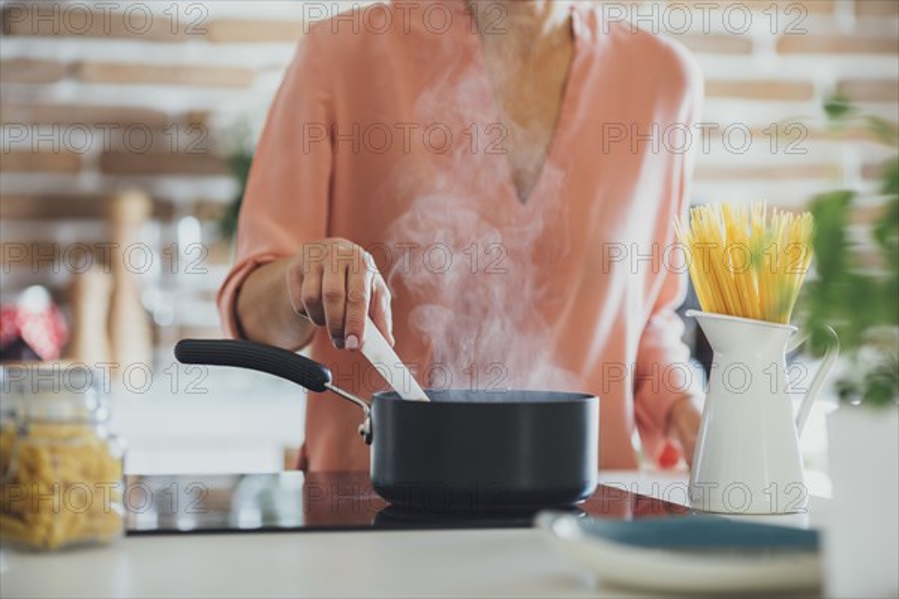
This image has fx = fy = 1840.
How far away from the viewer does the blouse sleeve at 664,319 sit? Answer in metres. 2.07 m
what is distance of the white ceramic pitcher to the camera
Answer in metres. 1.54 m
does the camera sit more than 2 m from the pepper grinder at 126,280 yes
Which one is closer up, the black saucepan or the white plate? the white plate
